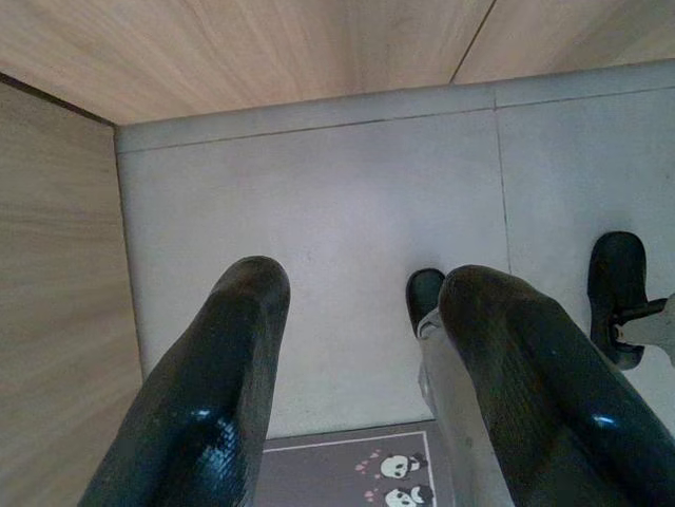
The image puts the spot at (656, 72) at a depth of 0.595 m.
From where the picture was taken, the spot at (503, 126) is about 0.614 m away.
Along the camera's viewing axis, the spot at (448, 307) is 0.101 m out.
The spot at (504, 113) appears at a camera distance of 0.613 m.
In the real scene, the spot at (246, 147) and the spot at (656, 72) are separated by 0.590 m, point to point.
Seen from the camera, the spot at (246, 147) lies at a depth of 0.633 m.
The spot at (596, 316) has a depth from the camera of 0.619 m.
